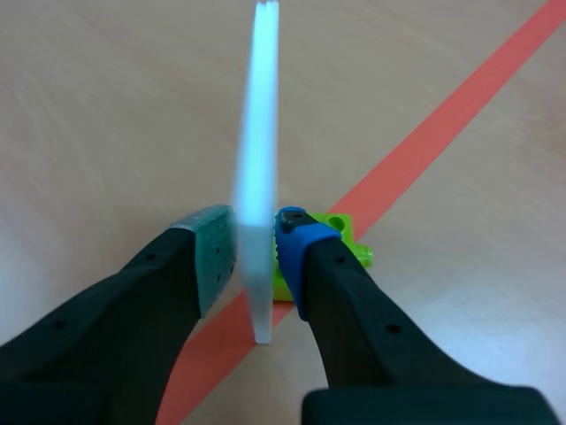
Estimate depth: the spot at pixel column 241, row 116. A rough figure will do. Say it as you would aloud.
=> twenty-one centimetres
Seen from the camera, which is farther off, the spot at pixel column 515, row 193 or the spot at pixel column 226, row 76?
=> the spot at pixel column 226, row 76
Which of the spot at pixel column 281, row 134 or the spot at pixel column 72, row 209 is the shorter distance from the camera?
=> the spot at pixel column 72, row 209
